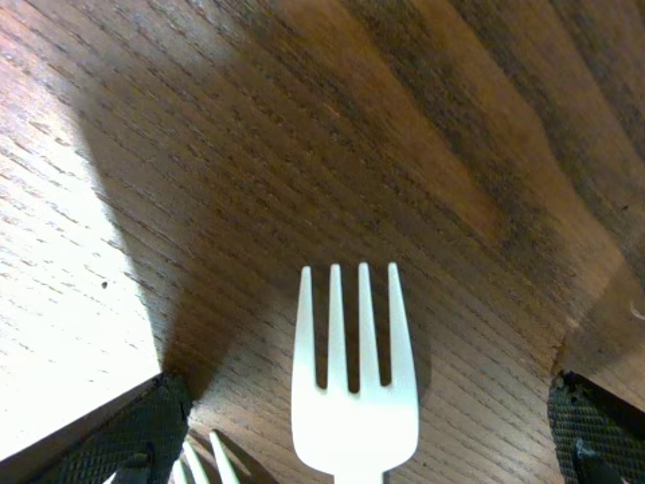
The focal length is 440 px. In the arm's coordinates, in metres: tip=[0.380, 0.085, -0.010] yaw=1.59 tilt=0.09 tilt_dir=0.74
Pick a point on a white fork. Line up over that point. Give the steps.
White fork: at (355, 429)
Spot straight below the gripper: (359, 397)
Error right in the picture: about -0.001 m
Error up in the picture: about -0.004 m
Picture right, in the arm's axes = (cos(yaw), sin(yaw)) = (cos(1.59), sin(1.59)) = (-0.019, 1.000)
Picture up, in the arm's axes = (-sin(yaw), cos(yaw)) = (-1.000, -0.019)
Move = error right * picture right + error up * picture up = -0.001 * (-0.019, 1.000) + (-0.004) * (-1.000, -0.019) = (0.004, -0.001) m
New position = tip + move = (0.380, 0.085) + (0.004, -0.001) = (0.384, 0.084) m
Length of the move = sqrt(0.004^2 + (-0.001)^2) = 0.004 m
Lined up before the move (within 0.02 m)? 0.004 < 0.02, so yes
